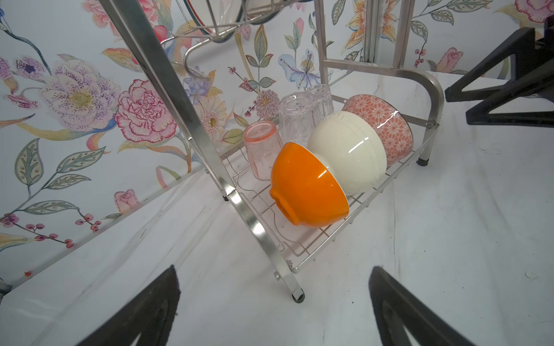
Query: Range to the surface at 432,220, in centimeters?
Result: about 28.9 centimeters
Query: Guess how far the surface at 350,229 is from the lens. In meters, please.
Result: about 0.309 meters
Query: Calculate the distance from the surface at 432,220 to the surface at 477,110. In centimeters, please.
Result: about 15.6 centimeters
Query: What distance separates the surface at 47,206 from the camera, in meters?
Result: about 0.400 meters
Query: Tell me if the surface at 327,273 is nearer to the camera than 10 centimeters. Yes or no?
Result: no
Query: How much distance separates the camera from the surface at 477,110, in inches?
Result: about 7.7 inches
